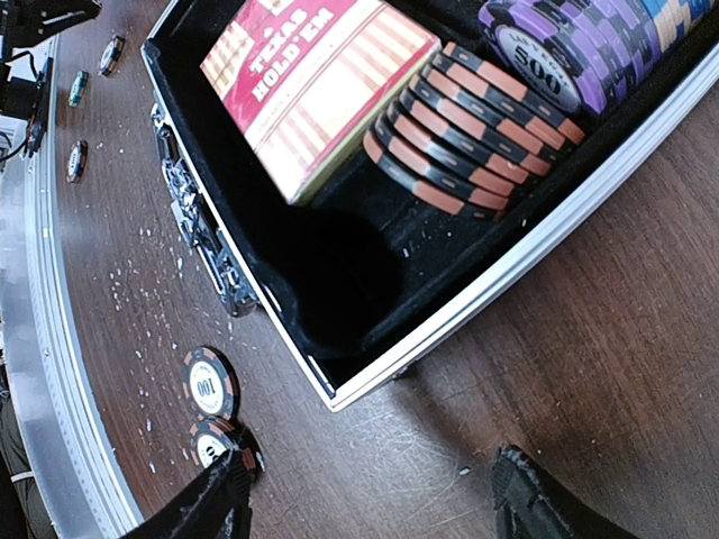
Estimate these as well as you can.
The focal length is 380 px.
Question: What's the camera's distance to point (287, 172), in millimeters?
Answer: 112 mm.

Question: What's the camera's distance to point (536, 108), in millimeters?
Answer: 64 mm.

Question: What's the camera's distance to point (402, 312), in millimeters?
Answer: 93 mm.

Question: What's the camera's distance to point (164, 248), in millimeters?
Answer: 188 mm.

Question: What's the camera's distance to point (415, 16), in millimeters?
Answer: 97 mm.

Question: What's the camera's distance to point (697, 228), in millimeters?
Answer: 77 mm.

